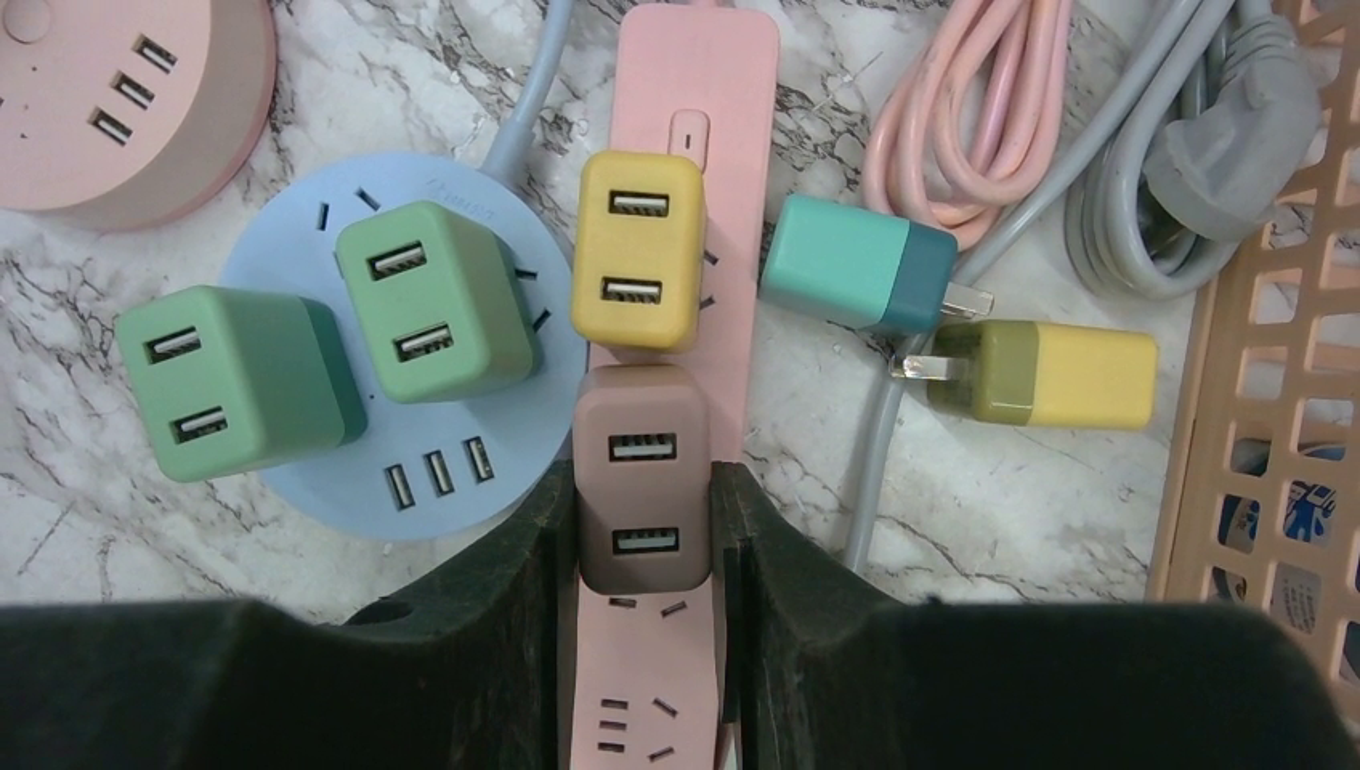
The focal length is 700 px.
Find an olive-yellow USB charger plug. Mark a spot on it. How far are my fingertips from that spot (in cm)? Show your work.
Where the fingertips would meet: pixel (653, 475), depth ≈ 14.9 cm
Olive-yellow USB charger plug: pixel (639, 231), depth ≈ 14.4 cm
Forward = object depth − fingertip depth = 14.4 − 14.9 = -0.5 cm
Right of the fingertips ≈ -0.3 cm
Down from the fingertips ≈ -5.1 cm
Straight-line distance = √(forward² + right² + down²) = √((-0.5)² + (-0.3)² + (-5.1)²) = 5.1 cm
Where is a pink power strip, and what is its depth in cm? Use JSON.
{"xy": [696, 52], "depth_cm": 18.6}
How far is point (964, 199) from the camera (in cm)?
19.0
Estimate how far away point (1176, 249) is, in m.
0.192
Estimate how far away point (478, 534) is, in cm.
22.1
